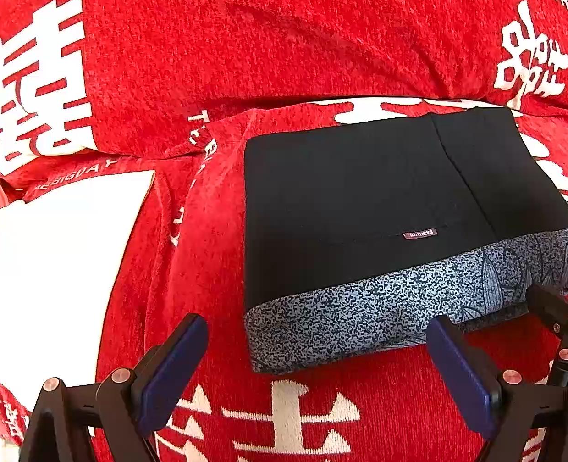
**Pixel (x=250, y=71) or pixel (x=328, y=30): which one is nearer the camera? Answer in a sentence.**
Pixel (x=328, y=30) sits closer.

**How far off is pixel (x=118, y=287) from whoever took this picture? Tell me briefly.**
Somewhere near 26.8 cm.

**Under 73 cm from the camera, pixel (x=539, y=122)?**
Yes.

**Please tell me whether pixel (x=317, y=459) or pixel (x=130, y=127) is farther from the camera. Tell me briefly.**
Pixel (x=130, y=127), by depth.

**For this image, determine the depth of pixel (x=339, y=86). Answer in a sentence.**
It's roughly 35.6 cm from the lens.

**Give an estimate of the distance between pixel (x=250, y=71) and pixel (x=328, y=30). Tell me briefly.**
11.9 cm

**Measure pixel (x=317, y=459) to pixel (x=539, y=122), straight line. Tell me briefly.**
Best guess: 56.6 cm.

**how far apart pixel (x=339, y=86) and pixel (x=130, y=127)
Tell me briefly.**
~32.4 cm

